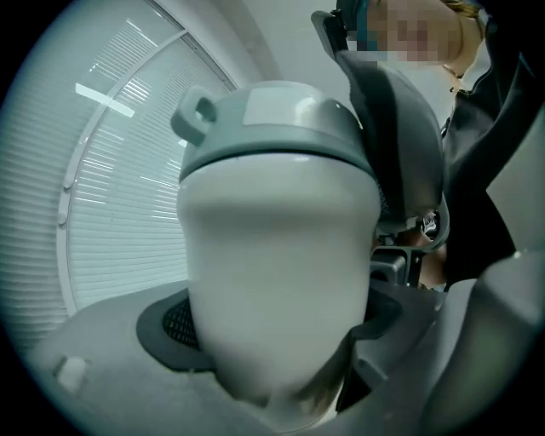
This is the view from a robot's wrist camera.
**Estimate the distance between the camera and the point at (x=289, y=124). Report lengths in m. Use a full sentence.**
In this image, the depth of the point at (x=289, y=124) is roughly 0.057 meters.

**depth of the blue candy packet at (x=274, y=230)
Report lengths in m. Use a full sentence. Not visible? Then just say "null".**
null

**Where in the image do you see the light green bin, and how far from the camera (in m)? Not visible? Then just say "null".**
null

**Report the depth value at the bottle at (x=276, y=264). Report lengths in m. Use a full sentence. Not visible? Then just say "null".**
The picture puts the bottle at (x=276, y=264) at a depth of 0.053 meters.

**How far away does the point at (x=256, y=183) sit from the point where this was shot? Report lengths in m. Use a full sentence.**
In camera coordinates, the point at (x=256, y=183) has a depth of 0.054 meters.

